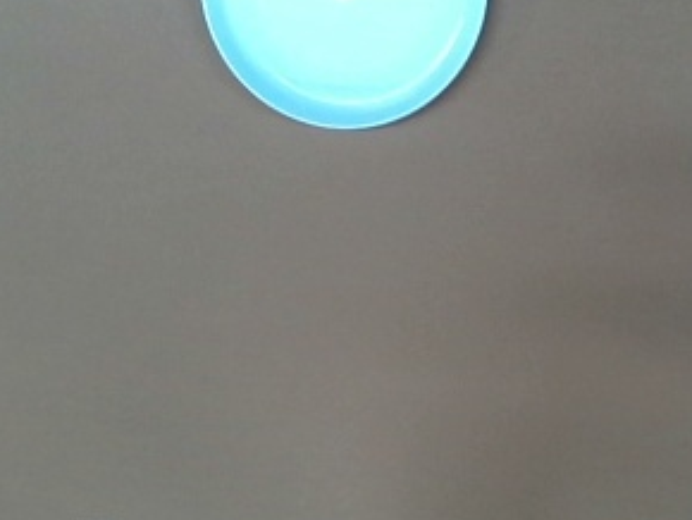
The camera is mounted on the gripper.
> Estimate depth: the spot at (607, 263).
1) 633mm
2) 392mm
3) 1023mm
1
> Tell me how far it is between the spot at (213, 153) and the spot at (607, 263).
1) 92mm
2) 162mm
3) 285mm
3
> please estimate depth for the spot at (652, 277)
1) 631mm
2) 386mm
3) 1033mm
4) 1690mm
1
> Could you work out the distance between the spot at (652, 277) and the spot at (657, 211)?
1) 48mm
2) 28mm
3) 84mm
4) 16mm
1
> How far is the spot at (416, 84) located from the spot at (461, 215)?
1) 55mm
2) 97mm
2
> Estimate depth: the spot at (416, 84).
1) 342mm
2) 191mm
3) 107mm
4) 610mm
4
